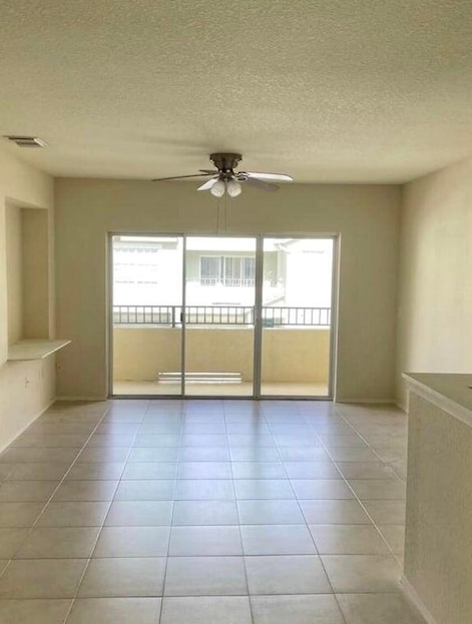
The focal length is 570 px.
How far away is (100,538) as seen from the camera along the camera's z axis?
3367 mm

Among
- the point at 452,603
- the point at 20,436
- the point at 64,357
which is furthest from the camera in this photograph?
the point at 64,357

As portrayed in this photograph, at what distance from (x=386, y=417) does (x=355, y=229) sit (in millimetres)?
2230

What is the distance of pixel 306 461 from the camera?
4.80m

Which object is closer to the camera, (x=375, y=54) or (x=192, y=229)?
(x=375, y=54)

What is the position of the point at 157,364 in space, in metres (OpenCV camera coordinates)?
(-1.04, 0.70, 7.56)

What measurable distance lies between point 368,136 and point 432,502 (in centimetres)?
271

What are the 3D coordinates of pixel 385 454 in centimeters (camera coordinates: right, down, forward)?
(131, 125, 502)

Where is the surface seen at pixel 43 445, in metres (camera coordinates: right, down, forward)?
(-1.74, 1.21, 5.10)

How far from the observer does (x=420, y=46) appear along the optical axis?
2514 millimetres

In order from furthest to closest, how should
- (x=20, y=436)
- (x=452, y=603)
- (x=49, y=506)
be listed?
(x=20, y=436) > (x=49, y=506) > (x=452, y=603)

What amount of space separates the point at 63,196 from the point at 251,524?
4.58 metres

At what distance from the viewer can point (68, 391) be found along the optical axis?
687 centimetres

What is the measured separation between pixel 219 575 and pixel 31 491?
1.76 m

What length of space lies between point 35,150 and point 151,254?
231cm

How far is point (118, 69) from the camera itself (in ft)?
9.26

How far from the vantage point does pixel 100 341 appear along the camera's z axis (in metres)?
6.81

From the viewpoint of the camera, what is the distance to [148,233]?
6.90 m

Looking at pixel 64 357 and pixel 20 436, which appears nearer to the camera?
pixel 20 436

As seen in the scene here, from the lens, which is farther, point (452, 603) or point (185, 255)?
point (185, 255)

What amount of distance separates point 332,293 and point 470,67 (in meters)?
4.49

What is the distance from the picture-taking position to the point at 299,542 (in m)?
3.36

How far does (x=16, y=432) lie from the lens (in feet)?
17.5
